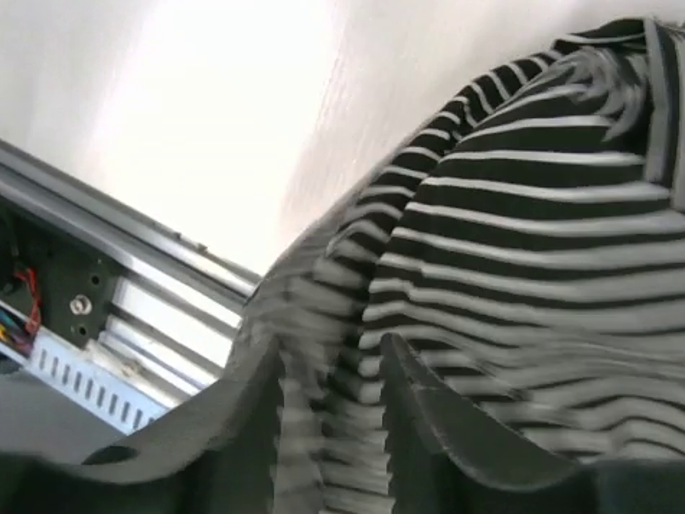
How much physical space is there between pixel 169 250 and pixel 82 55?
13.2 cm

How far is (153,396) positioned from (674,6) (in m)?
0.370

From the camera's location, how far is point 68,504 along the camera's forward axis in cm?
4.1

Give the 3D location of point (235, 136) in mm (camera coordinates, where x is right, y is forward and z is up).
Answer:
(-62, 328, 69)

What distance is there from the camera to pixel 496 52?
0.272 meters

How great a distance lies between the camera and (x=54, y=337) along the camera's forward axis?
40.7cm

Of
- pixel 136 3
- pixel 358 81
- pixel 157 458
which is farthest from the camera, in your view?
pixel 136 3

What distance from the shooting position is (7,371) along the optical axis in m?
0.435

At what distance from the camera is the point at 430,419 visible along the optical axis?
90 millimetres

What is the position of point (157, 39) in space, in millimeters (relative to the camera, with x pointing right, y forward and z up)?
(-108, 333, 127)

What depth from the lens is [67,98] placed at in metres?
0.364

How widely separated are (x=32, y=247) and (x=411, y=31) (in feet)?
0.942

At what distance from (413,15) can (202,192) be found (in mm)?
158

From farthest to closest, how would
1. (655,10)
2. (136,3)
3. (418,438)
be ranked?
(136,3) → (655,10) → (418,438)

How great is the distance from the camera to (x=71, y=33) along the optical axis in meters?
0.353

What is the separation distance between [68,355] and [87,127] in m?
0.163

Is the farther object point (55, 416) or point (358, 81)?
point (55, 416)

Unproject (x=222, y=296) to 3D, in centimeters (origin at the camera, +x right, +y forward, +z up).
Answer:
(-7.4, 35.2, -2.5)

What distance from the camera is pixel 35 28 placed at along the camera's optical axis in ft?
1.186

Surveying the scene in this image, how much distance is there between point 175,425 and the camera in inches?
3.40

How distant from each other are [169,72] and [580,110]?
0.764ft

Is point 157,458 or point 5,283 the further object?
point 5,283

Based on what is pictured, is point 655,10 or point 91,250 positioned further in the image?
point 91,250
